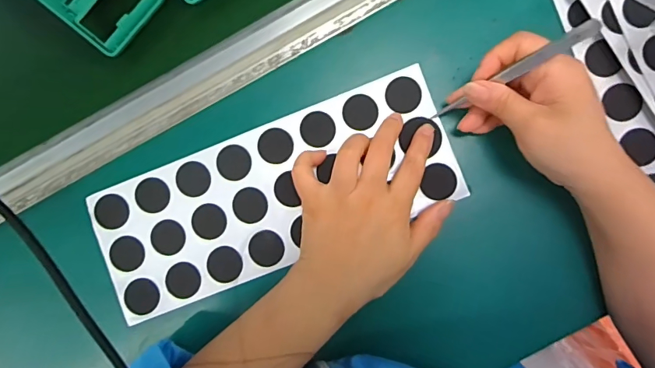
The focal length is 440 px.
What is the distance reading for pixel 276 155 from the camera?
0.361 metres

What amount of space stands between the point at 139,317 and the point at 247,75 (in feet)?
0.737

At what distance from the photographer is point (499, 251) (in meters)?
0.363

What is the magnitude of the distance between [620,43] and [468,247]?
0.195 m

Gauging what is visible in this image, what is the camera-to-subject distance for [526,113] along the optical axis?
0.289 meters

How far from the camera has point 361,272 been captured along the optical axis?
306 mm

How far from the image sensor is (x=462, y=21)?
14.06 inches

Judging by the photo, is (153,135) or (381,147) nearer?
(381,147)

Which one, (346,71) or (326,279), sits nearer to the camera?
(326,279)

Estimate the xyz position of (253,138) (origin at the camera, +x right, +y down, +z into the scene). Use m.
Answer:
(-0.061, -0.037, 0.361)

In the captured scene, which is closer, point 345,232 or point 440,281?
point 345,232

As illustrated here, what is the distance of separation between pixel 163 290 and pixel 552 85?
13.02 inches

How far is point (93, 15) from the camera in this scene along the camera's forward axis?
37.3 cm

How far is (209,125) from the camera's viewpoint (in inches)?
14.52

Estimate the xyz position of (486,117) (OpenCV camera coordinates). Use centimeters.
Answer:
(12.1, -5.0, 33.2)

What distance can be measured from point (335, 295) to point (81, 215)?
0.231m

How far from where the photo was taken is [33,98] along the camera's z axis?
50.7 centimetres

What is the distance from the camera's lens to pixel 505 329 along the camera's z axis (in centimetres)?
35.5

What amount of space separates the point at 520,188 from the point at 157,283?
31.0 cm

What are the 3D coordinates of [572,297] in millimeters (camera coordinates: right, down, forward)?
(191, 89, 343)

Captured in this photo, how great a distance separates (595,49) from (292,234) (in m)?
0.281
